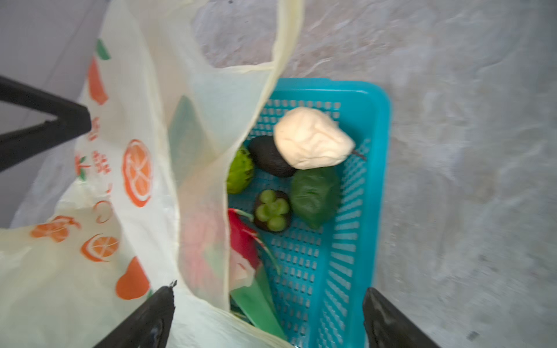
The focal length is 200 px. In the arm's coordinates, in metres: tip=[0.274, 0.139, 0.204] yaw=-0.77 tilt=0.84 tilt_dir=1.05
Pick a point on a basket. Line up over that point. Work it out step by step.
Basket: at (325, 257)
Where the gripper would land: (310, 267)
Error right in the picture ≈ 0.021 m
Error up in the picture ≈ 0.012 m
Picture right, in the arm's axes = (cos(yaw), sin(yaw)) = (cos(-0.77), sin(-0.77)) = (0.718, -0.696)
Picture up, in the arm's axes = (-sin(yaw), cos(yaw)) = (0.696, 0.718)
Move = error right * picture right + error up * picture up = 0.021 * (0.718, -0.696) + 0.012 * (0.696, 0.718) = (0.023, -0.006) m
New position = tip + move = (0.274, 0.139) + (0.023, -0.006) = (0.297, 0.133) m
Length of the move = sqrt(0.023^2 + (-0.006)^2) = 0.024 m
Lined up to begin with (within 0.02 m)? 0.024 >= 0.02, so no
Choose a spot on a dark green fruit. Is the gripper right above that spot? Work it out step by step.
Dark green fruit: at (269, 161)
Where the gripper would land: (310, 267)
Error right in the picture ≈ -0.044 m
Error up in the picture ≈ 0.130 m
Picture right, in the arm's axes = (cos(yaw), sin(yaw)) = (cos(-0.77), sin(-0.77)) = (0.718, -0.696)
Picture up, in the arm's axes = (-sin(yaw), cos(yaw)) = (0.696, 0.718)
Move = error right * picture right + error up * picture up = -0.044 * (0.718, -0.696) + 0.130 * (0.696, 0.718) = (0.059, 0.124) m
New position = tip + move = (0.274, 0.139) + (0.059, 0.124) = (0.333, 0.263) m
Length of the move = sqrt(0.059^2 + 0.124^2) = 0.137 m
Lined up (within 0.02 m)? 0.137 >= 0.02, so no
